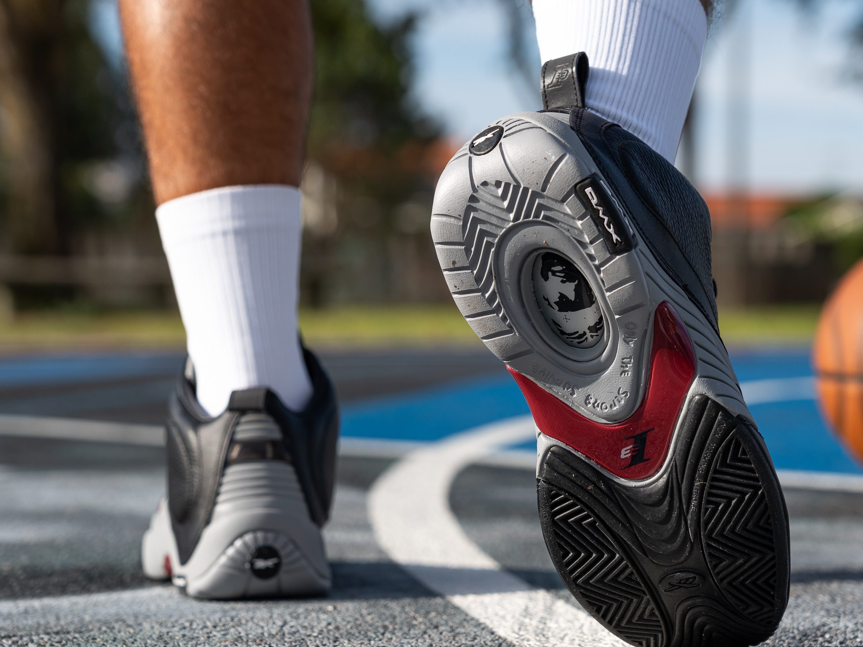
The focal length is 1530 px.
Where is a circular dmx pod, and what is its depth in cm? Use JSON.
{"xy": [566, 301], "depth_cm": 72.6}
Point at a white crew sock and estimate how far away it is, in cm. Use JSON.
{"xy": [238, 289], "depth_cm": 92.0}
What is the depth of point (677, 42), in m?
0.817
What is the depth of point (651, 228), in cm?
71.6
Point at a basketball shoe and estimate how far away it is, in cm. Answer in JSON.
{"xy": [617, 373], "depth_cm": 71.7}
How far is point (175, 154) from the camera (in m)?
0.928
